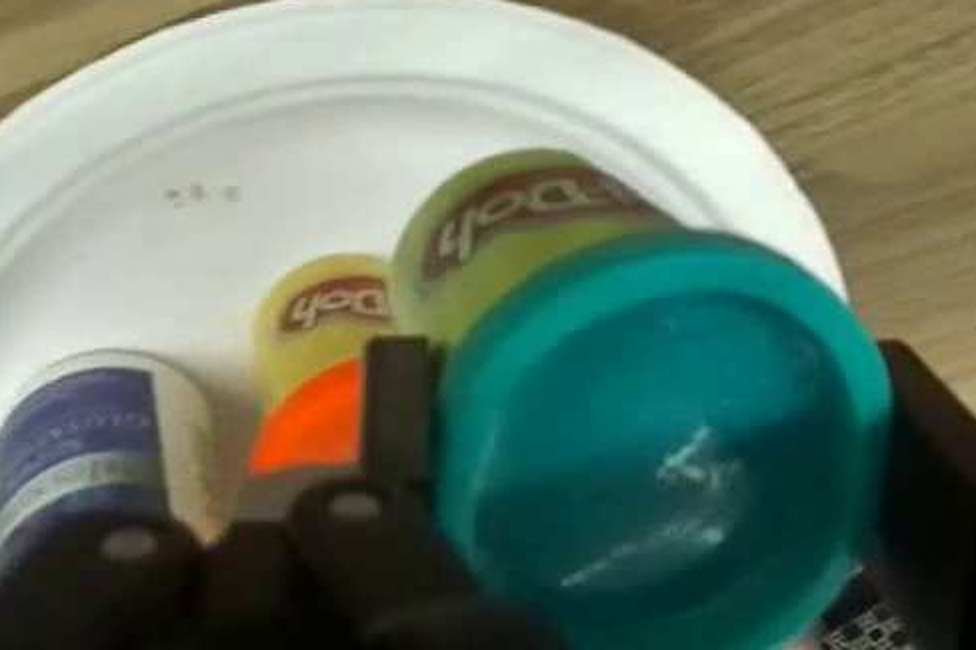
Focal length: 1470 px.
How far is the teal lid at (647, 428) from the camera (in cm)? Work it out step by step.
True span: about 4.8 cm
Edge pixels: (496, 305), (840, 586)
Span in the image = sqrt((840 - 496)^2 + (586 - 305)^2) = 444 px
Distance from the camera = focal length * true span / span in the image = 1470 * 4.8 / 444 = 15.9 cm
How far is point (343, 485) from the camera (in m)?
0.127
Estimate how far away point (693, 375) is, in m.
0.157
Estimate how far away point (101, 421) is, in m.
0.275
